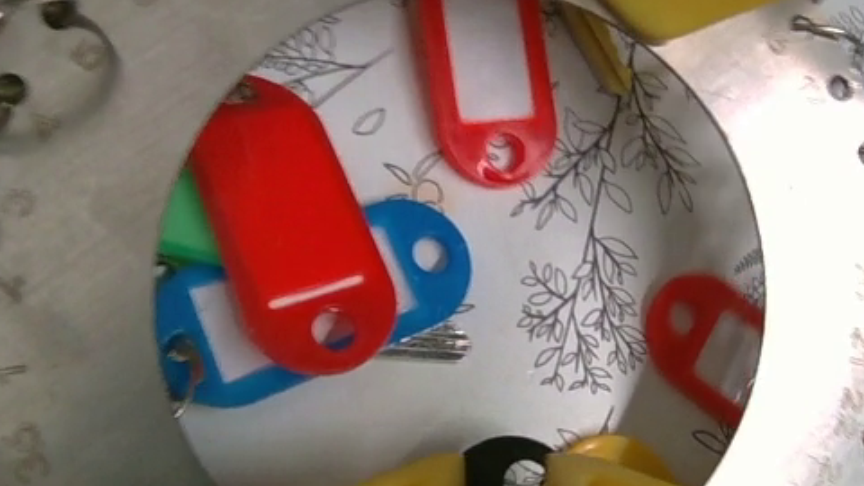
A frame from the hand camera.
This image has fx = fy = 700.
Question: Cropping steadily from the right border, which object starts losing pixels first: the blue-framed tag at pixel column 407, row 270 or the green tag at pixel column 188, row 218?
Answer: the blue-framed tag

Question: Which direction would be a mistaken instruction for sliding from the green tag at pixel column 188, row 218 over to the blue-framed tag at pixel column 407, row 270 in this image, left or right?
Answer: left

